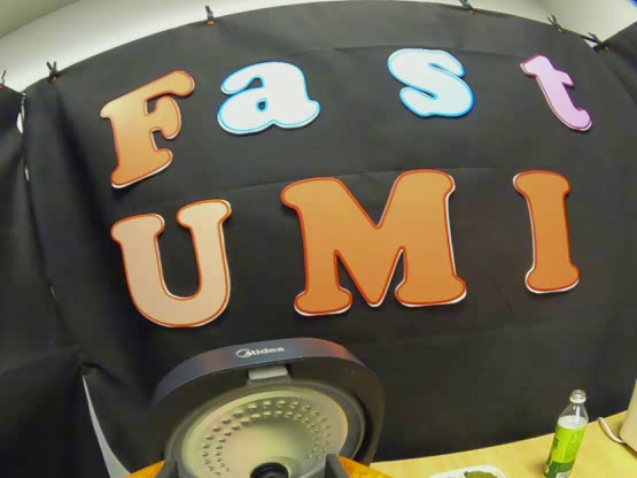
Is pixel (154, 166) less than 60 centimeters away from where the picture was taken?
no

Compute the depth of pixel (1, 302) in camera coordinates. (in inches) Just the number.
24.7

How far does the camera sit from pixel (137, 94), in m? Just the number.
0.879

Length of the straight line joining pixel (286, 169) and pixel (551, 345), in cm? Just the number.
74.1

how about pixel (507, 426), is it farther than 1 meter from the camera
no

